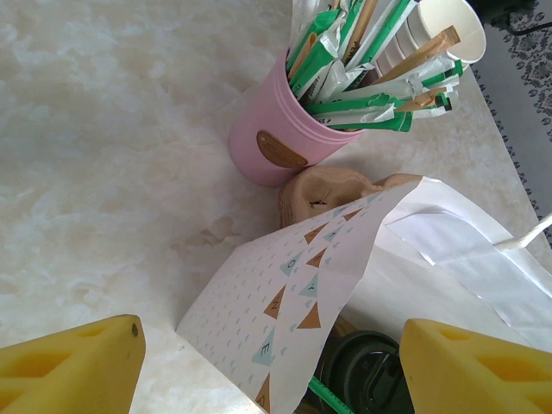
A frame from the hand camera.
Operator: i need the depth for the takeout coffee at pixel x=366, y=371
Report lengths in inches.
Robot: Roughly 10.7 inches from the viewpoint.
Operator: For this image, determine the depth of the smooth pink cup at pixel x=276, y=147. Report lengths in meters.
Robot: Close to 0.329 meters.
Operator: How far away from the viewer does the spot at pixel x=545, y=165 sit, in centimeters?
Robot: Somewhere near 65.6 centimeters.
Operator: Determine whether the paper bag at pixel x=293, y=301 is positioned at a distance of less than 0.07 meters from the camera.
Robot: no
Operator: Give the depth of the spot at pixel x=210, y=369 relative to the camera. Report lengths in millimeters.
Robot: About 344 millimeters from the camera.
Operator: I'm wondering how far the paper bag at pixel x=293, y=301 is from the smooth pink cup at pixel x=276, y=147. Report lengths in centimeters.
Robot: Close to 21.2 centimeters.
